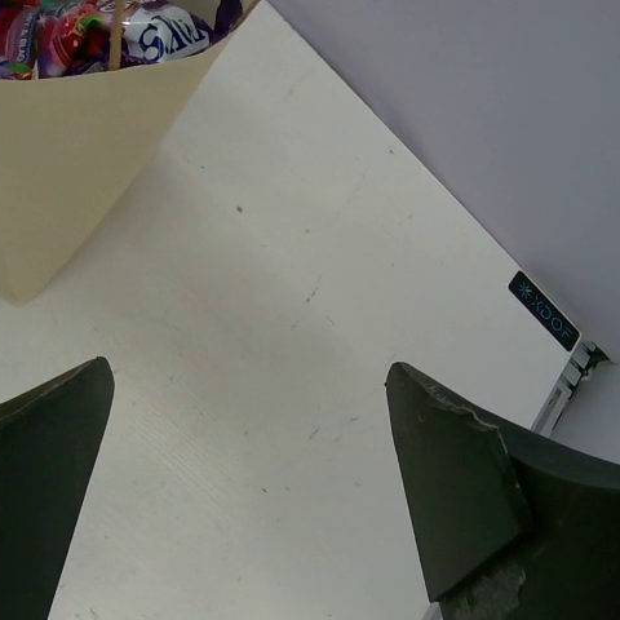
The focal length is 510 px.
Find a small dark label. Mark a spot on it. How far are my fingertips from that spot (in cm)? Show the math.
Where the fingertips would meet: at (248, 374), depth ≈ 14.9 cm
Small dark label: at (523, 289), depth ≈ 59.8 cm
Ahead = object depth − fingertip depth = 59.8 − 14.9 = 44.9 cm
Right of the fingertips ≈ 30.8 cm
Down from the fingertips ≈ -4.9 cm
Distance = √(ahead² + right² + down²) = √(44.9² + 30.8² + (-4.9)²) = 54.7 cm
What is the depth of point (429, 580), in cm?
11.5
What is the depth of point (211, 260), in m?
0.483
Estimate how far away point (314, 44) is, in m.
0.593
